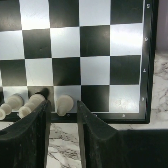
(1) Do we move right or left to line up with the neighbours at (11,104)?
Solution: left
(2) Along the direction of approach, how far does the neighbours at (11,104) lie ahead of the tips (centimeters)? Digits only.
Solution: 1.1
